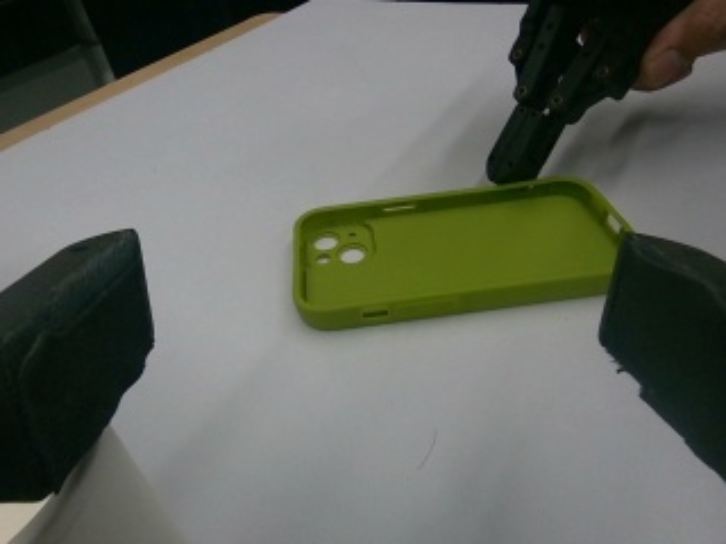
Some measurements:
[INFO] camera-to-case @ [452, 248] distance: 9.6 inches
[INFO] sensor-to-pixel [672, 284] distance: 3.1 inches
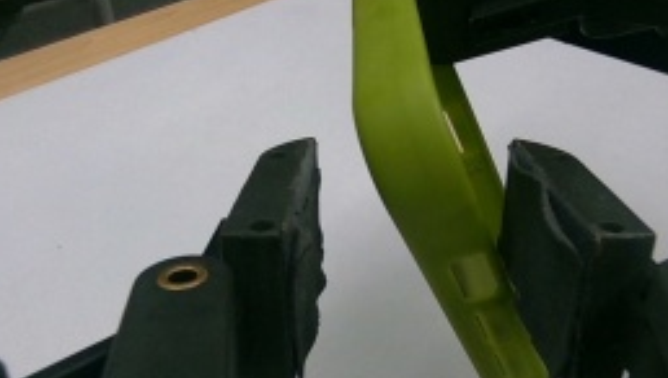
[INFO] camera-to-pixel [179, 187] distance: 13.0 inches
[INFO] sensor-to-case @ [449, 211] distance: 4.0 inches
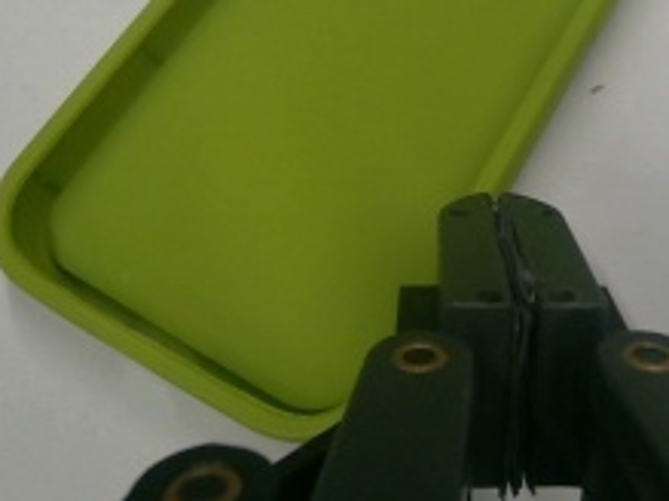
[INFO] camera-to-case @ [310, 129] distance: 4.6 inches
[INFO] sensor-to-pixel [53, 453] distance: 4.8 inches
